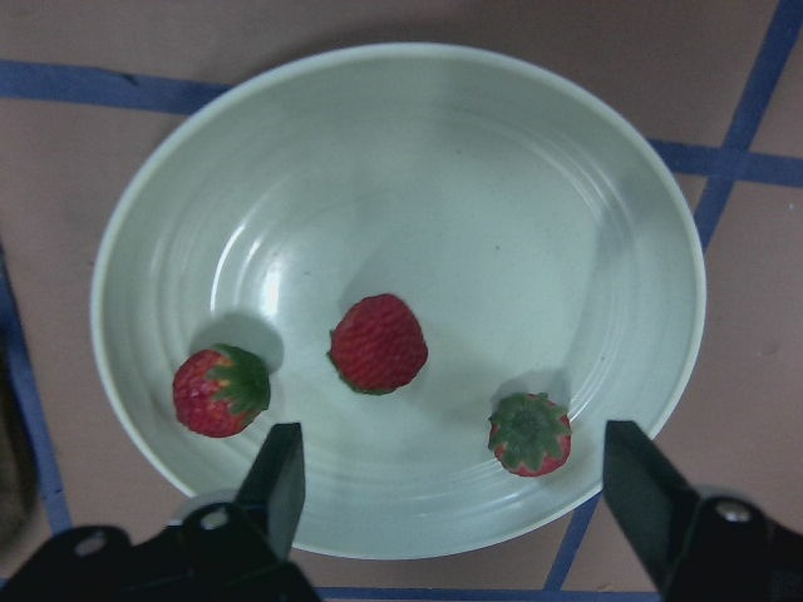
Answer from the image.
Do you know how wide the plate at (453,178) is in mm? Just the number. Answer: 188
Does the strawberry at (221,389) measure less than 10 mm from side to side? Answer: No.
Work out how far the plate at (453,178) is from the camera's viewpoint. Report lengths in mm. Just the number. Answer: 182
Where along the depth axis is the strawberry at (221,389), counting from the camera in mm? Just the number. Answer: 189
